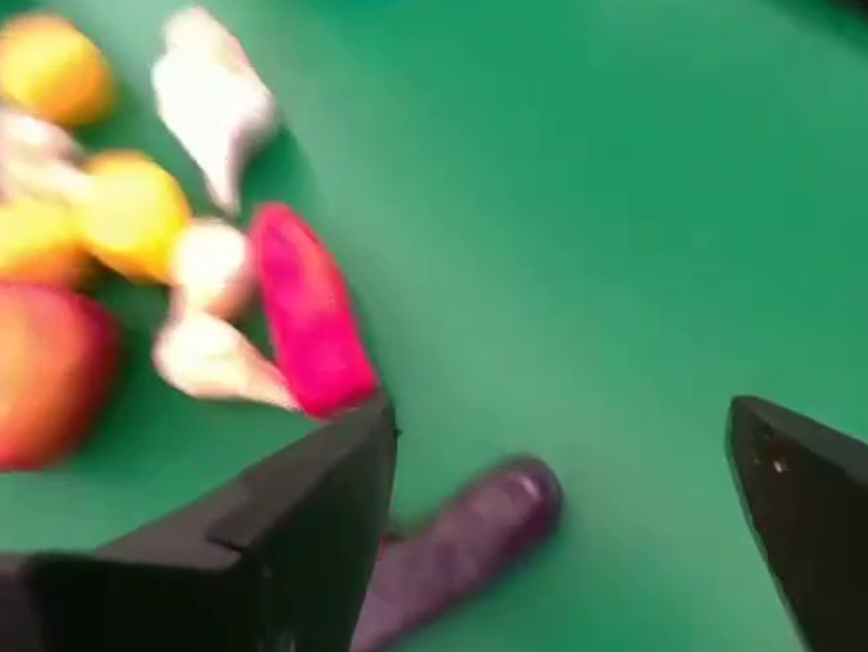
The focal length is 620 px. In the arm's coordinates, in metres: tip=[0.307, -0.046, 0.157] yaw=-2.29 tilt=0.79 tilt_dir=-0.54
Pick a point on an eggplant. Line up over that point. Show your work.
Eggplant: at (458, 535)
Spot straight below the gripper: (596, 521)
Gap right in the image ≈ -0.051 m
Gap up in the image ≈ -0.007 m
Image right, in the arm's axes = (cos(yaw), sin(yaw)) = (cos(-2.29), sin(-2.29)) = (-0.659, -0.752)
Image up, in the arm's axes = (-sin(yaw), cos(yaw)) = (0.752, -0.659)
Move = gap right * image right + gap up * image up = -0.051 * (-0.659, -0.752) + (-0.007) * (0.752, -0.659) = (0.028, 0.043) m
New position = tip + move = (0.307, -0.046) + (0.028, 0.043) = (0.335, -0.003) m
Length of the move = sqrt(0.028^2 + 0.043^2) = 0.051 m
Lined up already (within 0.02 m)? 0.051 >= 0.02, so no
